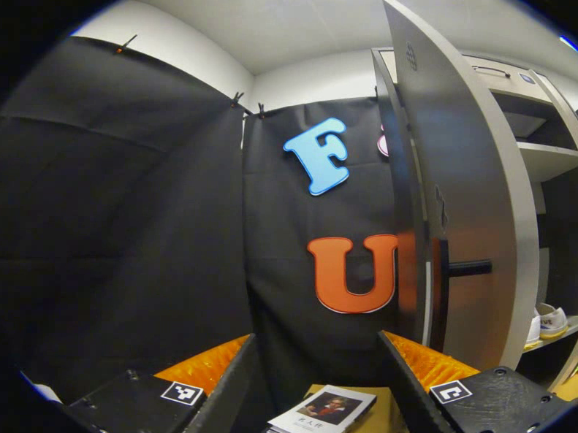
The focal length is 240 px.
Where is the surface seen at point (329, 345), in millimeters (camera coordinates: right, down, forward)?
(132, 531, 717)

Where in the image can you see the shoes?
[546,320]

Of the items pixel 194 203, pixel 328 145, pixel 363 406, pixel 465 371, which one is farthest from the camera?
pixel 328 145

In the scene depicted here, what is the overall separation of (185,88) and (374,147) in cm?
70.4

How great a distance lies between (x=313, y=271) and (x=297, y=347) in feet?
1.13

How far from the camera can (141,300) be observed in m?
0.47

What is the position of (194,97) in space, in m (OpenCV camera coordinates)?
(-0.327, -0.450, 0.636)

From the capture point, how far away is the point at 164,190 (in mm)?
581

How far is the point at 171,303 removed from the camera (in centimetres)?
54.2

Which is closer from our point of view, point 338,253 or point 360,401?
point 360,401

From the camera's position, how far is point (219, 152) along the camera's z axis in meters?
0.76

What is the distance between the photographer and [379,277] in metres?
0.71

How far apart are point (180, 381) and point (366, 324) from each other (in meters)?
0.78

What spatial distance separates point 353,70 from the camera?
107.6cm

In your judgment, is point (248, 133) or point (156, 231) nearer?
point (156, 231)

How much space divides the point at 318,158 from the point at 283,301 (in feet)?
2.02

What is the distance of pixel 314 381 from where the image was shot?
70.8 centimetres

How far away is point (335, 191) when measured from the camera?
2.711 ft
